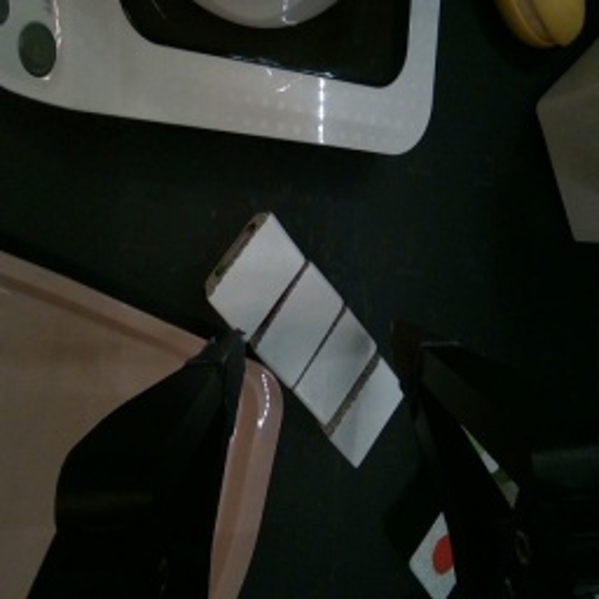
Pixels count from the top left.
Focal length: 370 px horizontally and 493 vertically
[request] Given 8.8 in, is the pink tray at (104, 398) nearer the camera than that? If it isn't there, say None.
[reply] Yes
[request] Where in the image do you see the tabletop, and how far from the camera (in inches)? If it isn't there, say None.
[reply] (354, 200), 7.7 in
